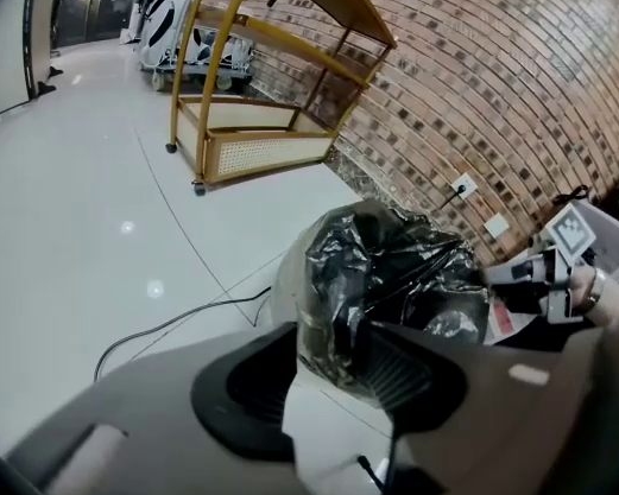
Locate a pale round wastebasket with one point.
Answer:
(284, 280)

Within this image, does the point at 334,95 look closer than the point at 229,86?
Yes

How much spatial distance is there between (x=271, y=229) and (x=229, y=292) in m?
0.225

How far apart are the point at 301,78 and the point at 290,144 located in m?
0.587

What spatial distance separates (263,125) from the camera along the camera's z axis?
759mm

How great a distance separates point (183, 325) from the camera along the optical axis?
31.2 centimetres

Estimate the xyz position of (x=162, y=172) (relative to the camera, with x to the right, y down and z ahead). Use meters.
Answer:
(-0.473, -0.229, 0.460)

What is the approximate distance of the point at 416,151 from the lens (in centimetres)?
65.3

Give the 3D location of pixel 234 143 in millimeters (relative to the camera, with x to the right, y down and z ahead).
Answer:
(-206, -278, 424)

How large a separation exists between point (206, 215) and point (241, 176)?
22.4cm

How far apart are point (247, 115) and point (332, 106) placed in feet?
1.412

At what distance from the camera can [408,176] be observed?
0.729m

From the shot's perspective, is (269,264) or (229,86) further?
(229,86)

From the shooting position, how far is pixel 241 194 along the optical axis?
0.561 metres

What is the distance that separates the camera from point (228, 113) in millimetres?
580

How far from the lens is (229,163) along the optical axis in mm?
469

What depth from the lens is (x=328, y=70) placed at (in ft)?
2.197

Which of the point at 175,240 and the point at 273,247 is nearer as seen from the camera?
the point at 175,240
